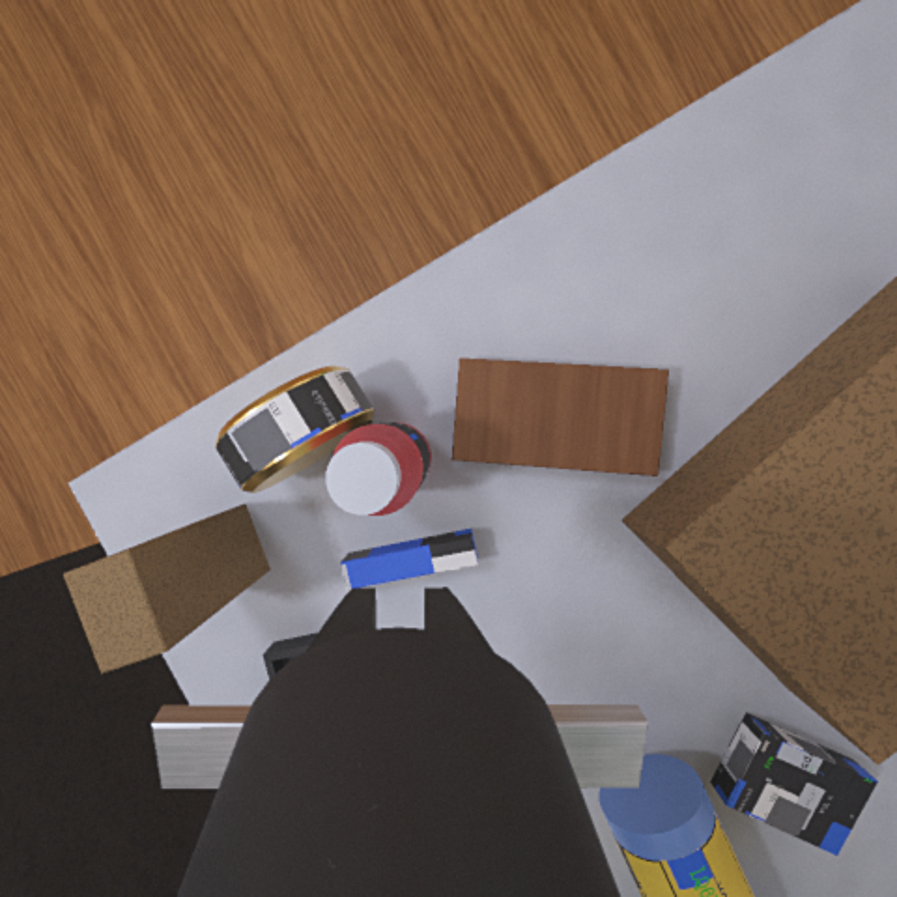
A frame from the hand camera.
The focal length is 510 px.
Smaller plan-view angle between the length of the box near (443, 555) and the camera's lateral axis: 13 deg
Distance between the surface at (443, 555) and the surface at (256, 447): 12.6 cm
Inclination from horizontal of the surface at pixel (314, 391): 40 deg
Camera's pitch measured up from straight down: 4 deg
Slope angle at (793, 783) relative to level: 0 deg
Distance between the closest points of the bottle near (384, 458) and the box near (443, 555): 3.1 cm
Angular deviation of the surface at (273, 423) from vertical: 84 deg
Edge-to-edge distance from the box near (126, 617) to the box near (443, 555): 5.4 cm
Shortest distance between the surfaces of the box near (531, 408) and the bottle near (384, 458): 1.3 cm
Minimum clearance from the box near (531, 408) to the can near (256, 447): 4.6 cm
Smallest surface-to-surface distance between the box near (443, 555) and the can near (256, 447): 6.0 cm
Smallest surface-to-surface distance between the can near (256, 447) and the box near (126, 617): 2.6 cm
